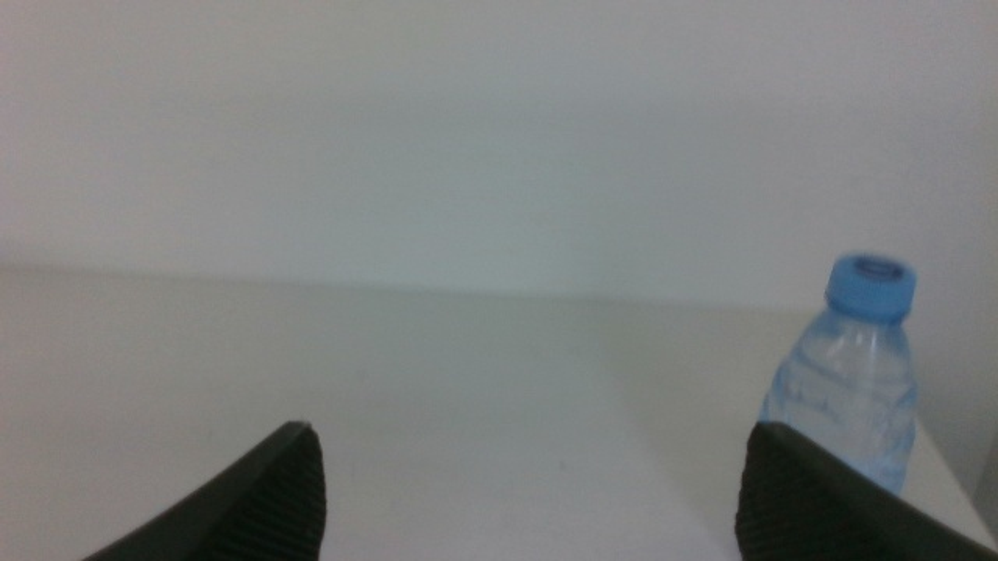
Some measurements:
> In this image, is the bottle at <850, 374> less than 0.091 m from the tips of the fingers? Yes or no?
no
